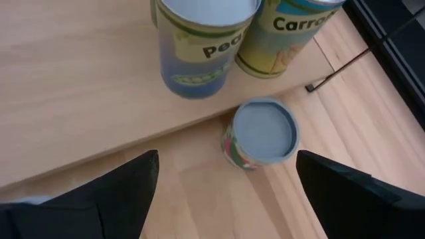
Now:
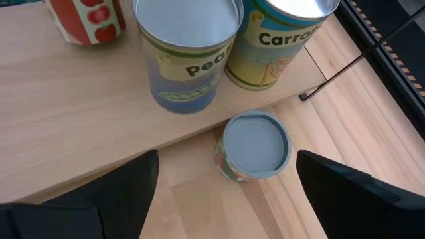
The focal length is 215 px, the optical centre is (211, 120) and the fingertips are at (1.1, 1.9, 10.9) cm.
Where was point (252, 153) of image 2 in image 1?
[261, 139]
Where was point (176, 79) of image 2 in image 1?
[191, 60]
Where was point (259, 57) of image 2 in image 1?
[271, 43]
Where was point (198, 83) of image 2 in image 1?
[212, 66]
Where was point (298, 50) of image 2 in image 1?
[310, 38]
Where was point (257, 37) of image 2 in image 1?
[271, 22]
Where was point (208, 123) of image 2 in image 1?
[217, 109]
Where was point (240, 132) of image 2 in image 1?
[249, 118]
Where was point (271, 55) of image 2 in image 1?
[284, 41]
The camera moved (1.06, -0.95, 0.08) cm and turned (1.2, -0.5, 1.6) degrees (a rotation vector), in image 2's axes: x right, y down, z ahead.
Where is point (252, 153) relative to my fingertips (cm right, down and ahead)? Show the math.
In image 1: (261, 139)
Lens distortion: small
With the camera's turn undone = (261, 139) rotated by (-1.2, 0.5, -1.6) degrees = (264, 142)
Parallax in x = 264 − 252 = 12 px
Pixels from centre = 264 − 211 = 53 px
Depth = (focal length × move right − pixels from centre × move ahead) ÷ parallax = (215 × 1.06 − 53 × 0.08) ÷ 12 = (227.9 − 4.24) ÷ 12 = 223.66 ÷ 12 = 18.6 cm
Right of the camera = (x − centre x) × depth ÷ focal length = (252 − 211) × 18.6 ÷ 215 = 3.5 cm
Down from the camera = (y − centre y) × depth ÷ focal length = (153 − 120) × 18.6 ÷ 215 = 2.9 cm
From the fingertips = (right, down, depth) − fingertips = (3.5, 2.9, 18.6) − (1.1, 1.9, 10.9) = (2.4, 1.0, 7.7) cm
Between the fingers? no
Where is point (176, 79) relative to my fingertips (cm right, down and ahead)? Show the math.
In image 1: (191, 60)
Lens distortion: small
With the camera's turn undone = (191, 60) rotated by (-1.2, 0.5, -1.6) degrees = (191, 65)
Parallax in x = 191 − 176 = 15 px
Pixels from centre = 191 − 211 = -20 px
Depth = (focal length × move right − pixels from centre × move ahead) ÷ parallax = (215 × 1.06 − (-20) × 0.08) ÷ 15 = (227.9 − (-1.6)) ÷ 15 = 229.5 ÷ 15 = 15.3 cm
Right of the camera = (x − centre x) × depth ÷ focal length = (176 − 211) × 15.3 ÷ 215 = -2.5 cm
Down from the camera = (y − centre y) × depth ÷ focal length = (79 − 120) × 15.3 ÷ 215 = -2.9 cm
From the fingertips = (right, down, depth) − fingertips = (-2.5, -2.9, 15.3) − (1.1, 1.9, 10.9) = (-3.6, -4.8, 4.4) cm
Between the fingers? no
